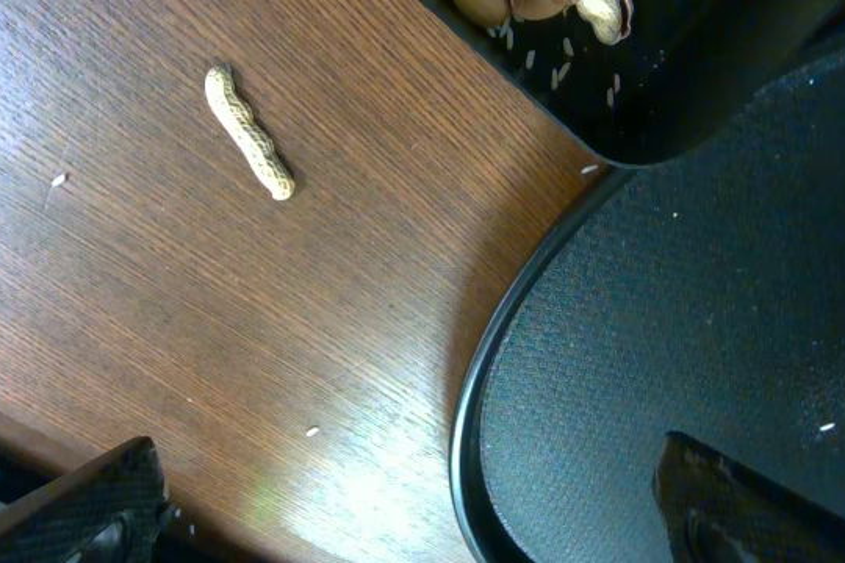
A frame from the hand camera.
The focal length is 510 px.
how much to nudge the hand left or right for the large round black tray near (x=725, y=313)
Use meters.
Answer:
My estimate is 0.133 m to the right.
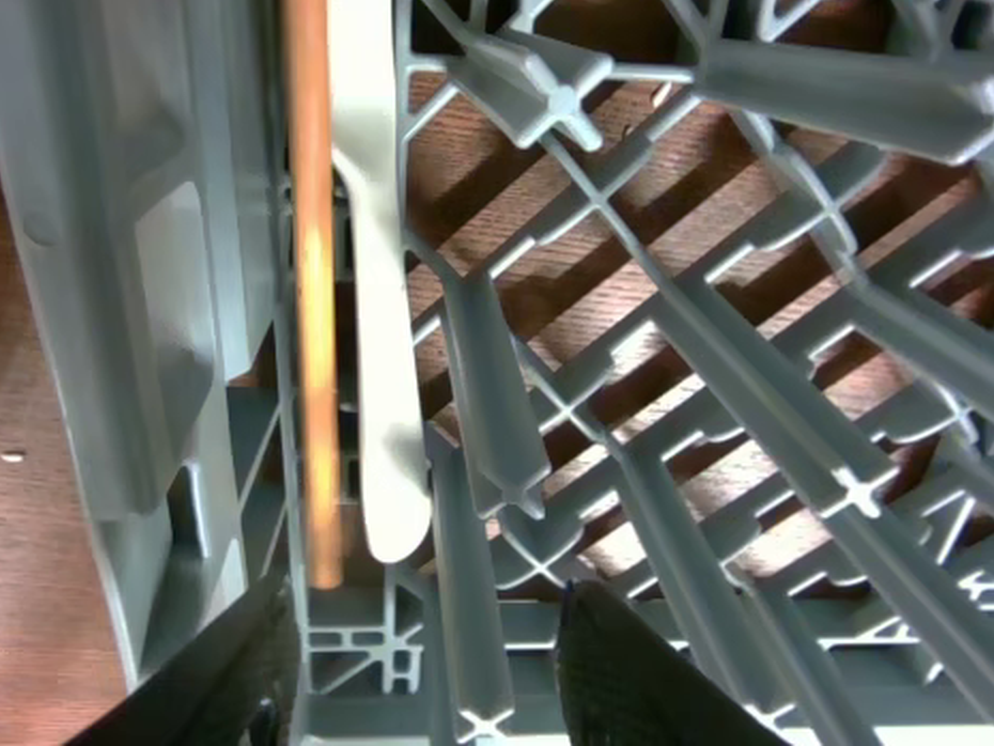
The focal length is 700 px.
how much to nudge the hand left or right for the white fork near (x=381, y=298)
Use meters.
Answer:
My estimate is 0.011 m to the left.
